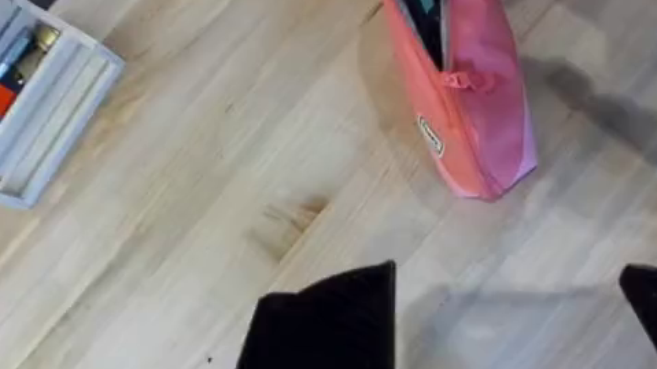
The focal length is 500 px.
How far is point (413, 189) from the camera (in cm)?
44.8
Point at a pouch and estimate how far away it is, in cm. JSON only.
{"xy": [476, 100], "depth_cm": 37.5}
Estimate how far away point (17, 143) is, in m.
0.51
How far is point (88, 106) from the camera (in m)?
0.51
